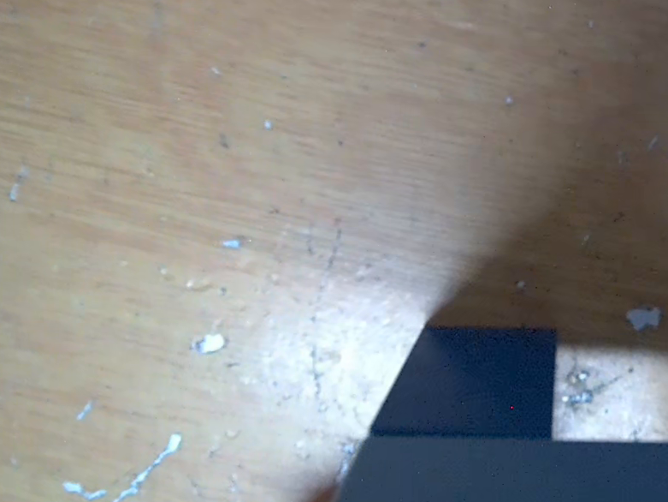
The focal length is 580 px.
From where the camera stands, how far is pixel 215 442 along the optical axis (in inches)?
6.46

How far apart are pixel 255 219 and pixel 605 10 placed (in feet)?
0.29

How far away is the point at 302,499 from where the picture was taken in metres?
0.16

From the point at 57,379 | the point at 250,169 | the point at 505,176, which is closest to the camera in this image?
the point at 505,176

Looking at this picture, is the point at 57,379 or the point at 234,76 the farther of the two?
the point at 57,379

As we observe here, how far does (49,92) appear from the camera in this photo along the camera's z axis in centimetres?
15.2

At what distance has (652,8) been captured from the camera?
9.8 centimetres

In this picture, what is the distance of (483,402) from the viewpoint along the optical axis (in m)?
0.10

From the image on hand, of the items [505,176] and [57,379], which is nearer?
[505,176]

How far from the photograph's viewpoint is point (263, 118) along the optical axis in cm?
13.5

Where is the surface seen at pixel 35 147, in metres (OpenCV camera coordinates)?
(-0.062, -0.023, 0.157)

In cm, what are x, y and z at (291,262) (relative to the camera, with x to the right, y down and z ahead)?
(-0.8, 0.2, 14.2)

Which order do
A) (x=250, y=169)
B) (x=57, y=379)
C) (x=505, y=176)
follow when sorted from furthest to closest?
(x=57, y=379)
(x=250, y=169)
(x=505, y=176)

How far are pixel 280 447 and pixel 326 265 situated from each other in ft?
0.15

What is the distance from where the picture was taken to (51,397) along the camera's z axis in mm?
177

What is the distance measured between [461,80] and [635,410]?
0.265 feet

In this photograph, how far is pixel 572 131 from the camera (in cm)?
11.0

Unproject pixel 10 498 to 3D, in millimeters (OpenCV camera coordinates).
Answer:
(-77, 58, 191)

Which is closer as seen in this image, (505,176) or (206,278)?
(505,176)

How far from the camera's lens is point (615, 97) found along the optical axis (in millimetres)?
105

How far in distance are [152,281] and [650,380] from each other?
0.12 meters

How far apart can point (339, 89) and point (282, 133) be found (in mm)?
16

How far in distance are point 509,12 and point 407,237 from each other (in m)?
0.05
